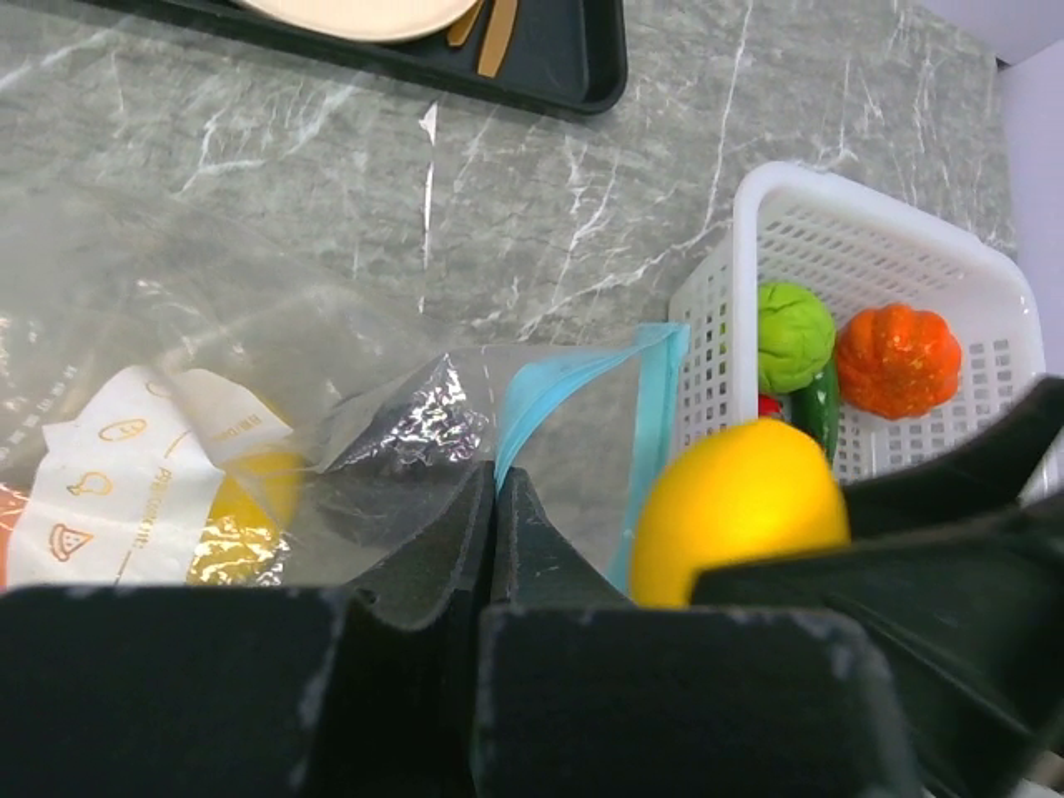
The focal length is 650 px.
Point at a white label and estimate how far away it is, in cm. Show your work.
Pixel: (127, 481)
Endpoints: (43, 428), (198, 538)
Apparent size = sqrt((198 - 43)^2 + (538 - 428)^2) = 190 px
Real size ≈ 7.7 cm
Depth = focal length * real size / apparent size = 650 * 7.7 / 190 = 26.3 cm
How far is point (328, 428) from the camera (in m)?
0.307
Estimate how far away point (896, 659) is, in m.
0.157
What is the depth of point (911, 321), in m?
0.408
